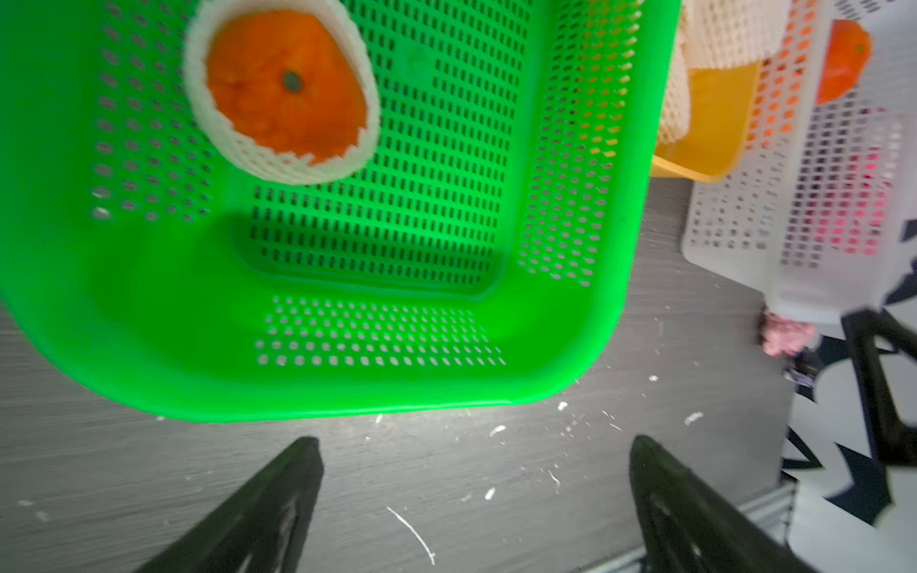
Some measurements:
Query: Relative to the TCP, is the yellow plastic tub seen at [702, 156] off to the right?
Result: Yes.
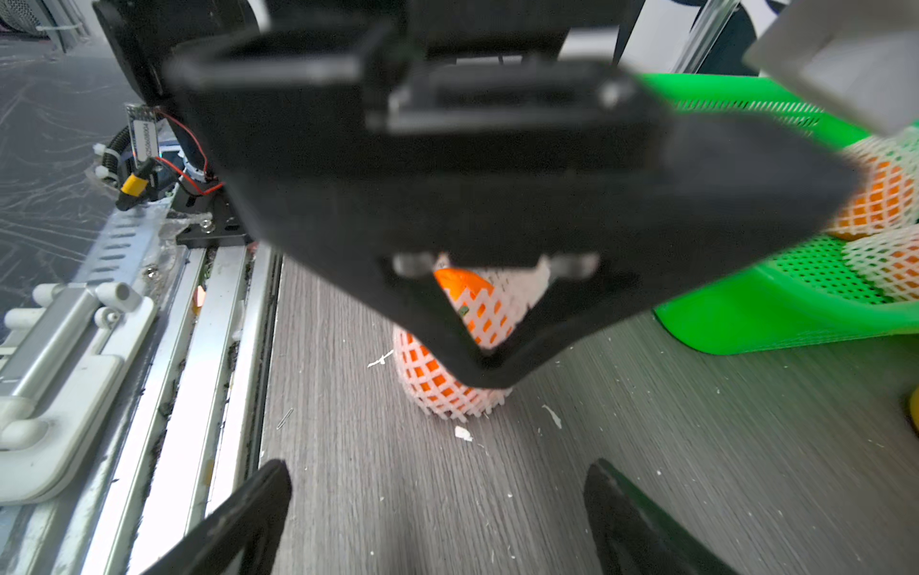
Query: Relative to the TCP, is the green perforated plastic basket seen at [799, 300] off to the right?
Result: Yes.
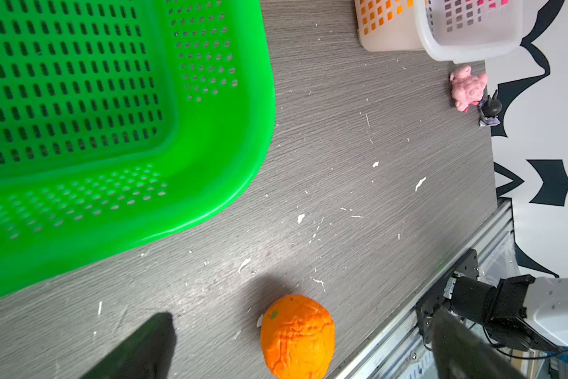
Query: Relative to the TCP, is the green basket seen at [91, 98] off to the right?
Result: No.
